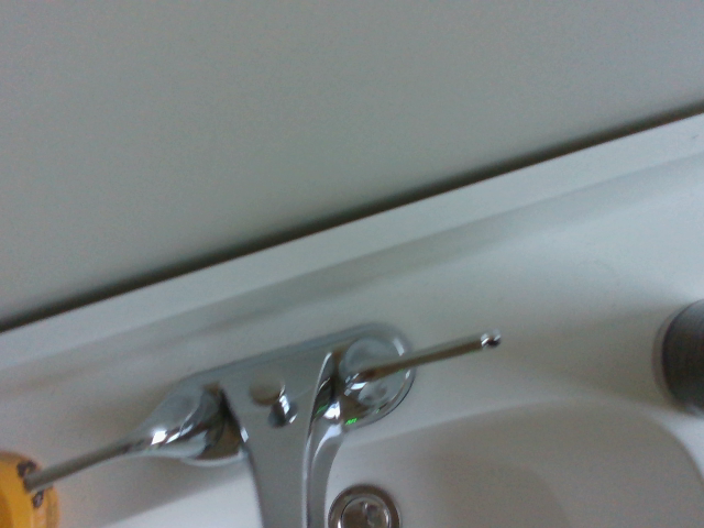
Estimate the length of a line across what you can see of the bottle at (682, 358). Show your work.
Actual size ≈ 4.9 cm
Edges: (682, 310), (682, 406)
Size in the image = 406 − 310 = 96 px
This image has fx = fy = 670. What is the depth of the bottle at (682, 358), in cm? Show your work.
Distance from the camera = focal length × actual size / size in the image = 670 × 4.9 / 96 = 34.2 cm
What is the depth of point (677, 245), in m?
0.36
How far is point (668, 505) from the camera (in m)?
0.34
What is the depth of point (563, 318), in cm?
36.1
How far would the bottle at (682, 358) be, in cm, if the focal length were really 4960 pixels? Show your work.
Distance from the camera = focal length × actual size / size in the image = 4960 × 4.9 / 96 = 253.2 cm
